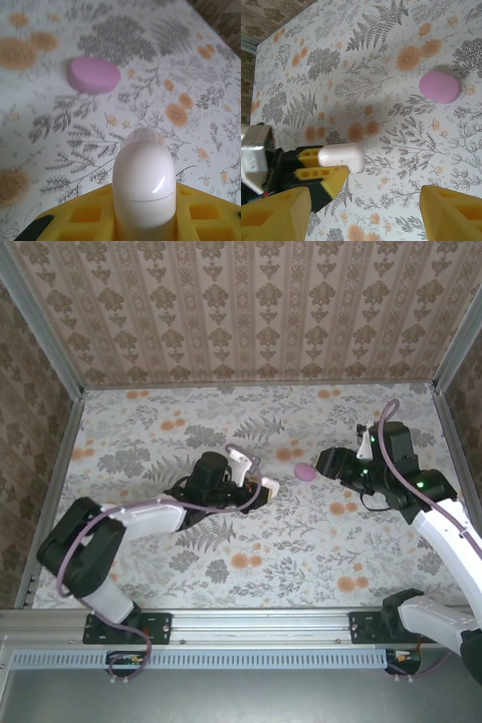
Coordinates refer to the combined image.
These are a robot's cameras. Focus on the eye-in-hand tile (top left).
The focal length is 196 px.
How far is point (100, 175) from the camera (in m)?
0.20
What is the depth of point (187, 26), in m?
0.45
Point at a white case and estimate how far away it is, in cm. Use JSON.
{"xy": [144, 185], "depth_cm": 5.6}
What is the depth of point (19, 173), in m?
0.17
